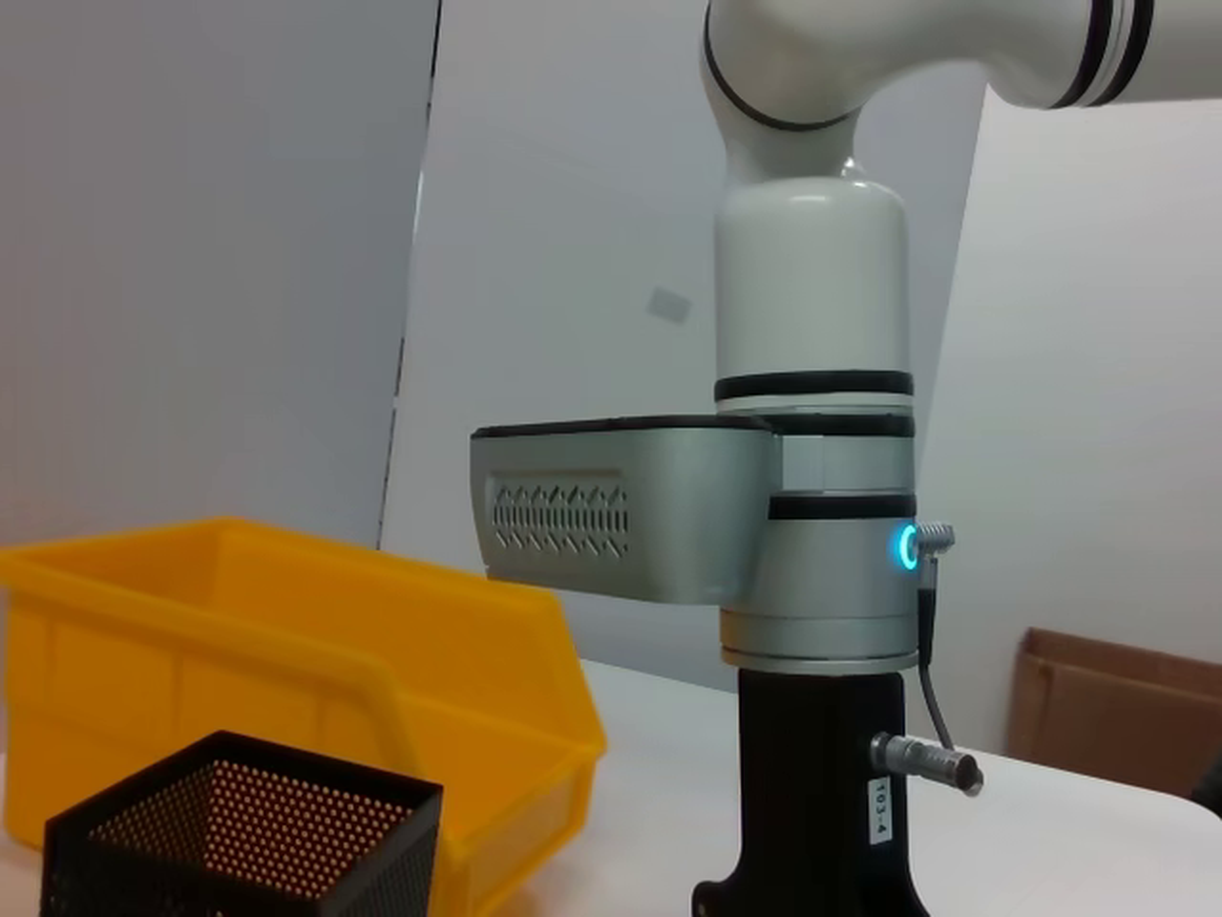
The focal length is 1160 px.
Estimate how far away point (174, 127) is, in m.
0.604
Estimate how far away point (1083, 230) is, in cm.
230.2
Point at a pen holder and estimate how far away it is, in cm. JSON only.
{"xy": [233, 833], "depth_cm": 33.7}
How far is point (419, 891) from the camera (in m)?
0.313
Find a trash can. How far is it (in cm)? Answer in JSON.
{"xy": [287, 650], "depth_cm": 40.4}
